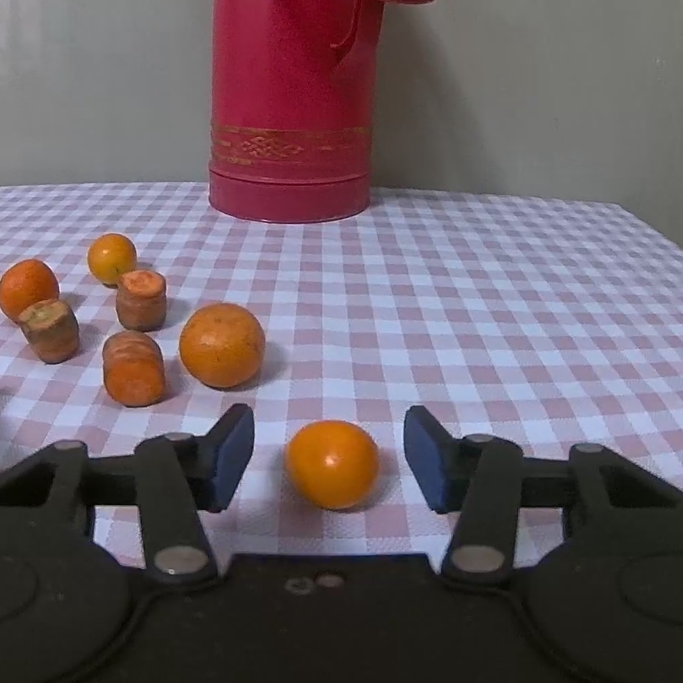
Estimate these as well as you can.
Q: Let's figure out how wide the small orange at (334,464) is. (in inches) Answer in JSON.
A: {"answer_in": 1.3}
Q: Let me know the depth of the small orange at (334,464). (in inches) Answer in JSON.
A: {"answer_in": 6.3}
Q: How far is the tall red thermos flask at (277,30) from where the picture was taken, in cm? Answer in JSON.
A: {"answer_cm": 35.6}
